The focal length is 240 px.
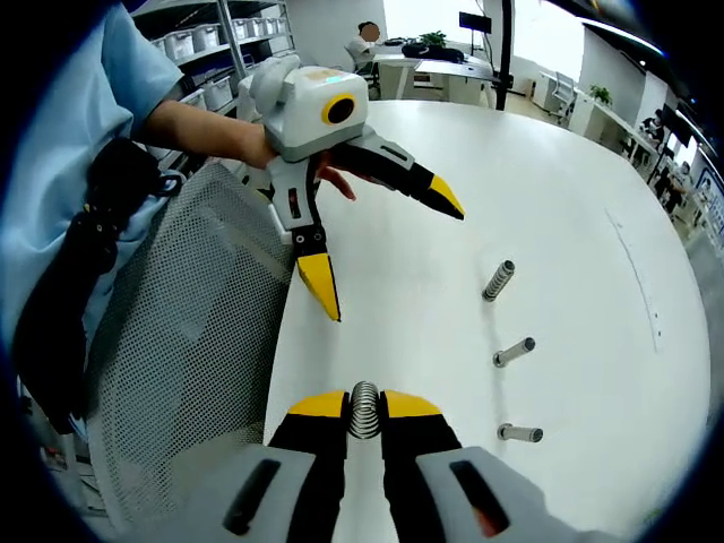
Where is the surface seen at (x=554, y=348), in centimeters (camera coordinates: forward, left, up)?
(19.2, -20.5, -7.5)

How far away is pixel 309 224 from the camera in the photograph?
0.159 meters

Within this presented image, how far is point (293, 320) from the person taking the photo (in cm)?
24.2

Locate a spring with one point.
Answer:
[364,412]

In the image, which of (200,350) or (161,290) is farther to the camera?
(200,350)

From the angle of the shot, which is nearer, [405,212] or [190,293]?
[190,293]

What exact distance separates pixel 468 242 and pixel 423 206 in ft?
0.266

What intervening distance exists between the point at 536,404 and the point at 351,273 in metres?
0.247

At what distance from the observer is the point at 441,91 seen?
2.511m

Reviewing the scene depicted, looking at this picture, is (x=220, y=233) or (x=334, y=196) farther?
(x=334, y=196)

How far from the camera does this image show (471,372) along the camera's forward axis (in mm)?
197

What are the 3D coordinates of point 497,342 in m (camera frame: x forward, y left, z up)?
(0.208, -0.131, -0.062)

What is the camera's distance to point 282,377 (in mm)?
212

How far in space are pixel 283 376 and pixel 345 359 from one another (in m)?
0.065

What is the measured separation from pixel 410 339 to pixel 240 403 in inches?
7.61

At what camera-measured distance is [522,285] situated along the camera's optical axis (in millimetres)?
235

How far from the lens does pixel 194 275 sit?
0.193 meters

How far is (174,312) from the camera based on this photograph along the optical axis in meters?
0.171
